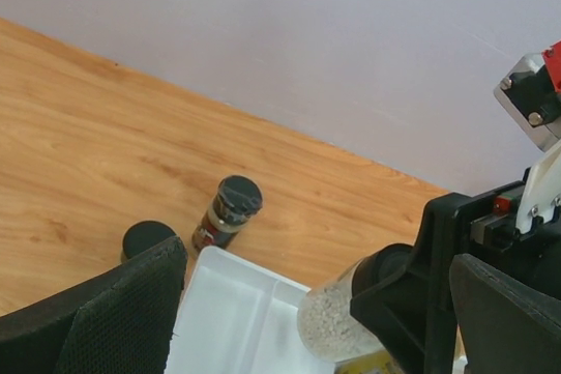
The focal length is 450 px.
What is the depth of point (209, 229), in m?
0.415
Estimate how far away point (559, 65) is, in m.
0.170
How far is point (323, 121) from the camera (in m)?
0.622
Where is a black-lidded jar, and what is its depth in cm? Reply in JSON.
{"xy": [237, 202], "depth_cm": 38.6}
